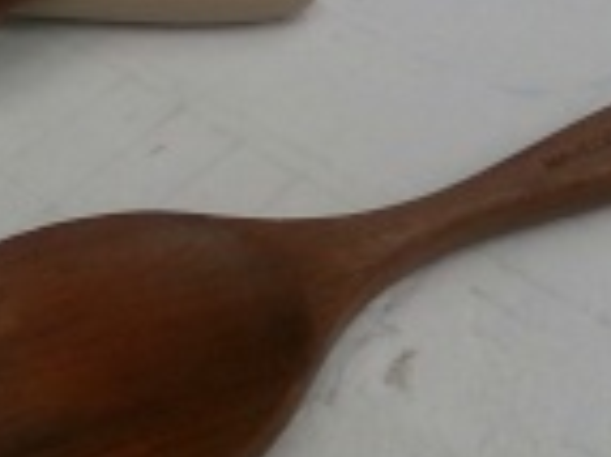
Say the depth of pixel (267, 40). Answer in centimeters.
Roughly 27.0cm.
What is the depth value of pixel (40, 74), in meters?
Roughly 0.252m.
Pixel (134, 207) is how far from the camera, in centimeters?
Roughly 22.2cm.
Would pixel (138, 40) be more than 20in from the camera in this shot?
No.
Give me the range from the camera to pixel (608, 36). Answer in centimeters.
Roughly 28.3cm.
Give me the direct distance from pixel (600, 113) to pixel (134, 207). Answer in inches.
Roughly 4.5in.
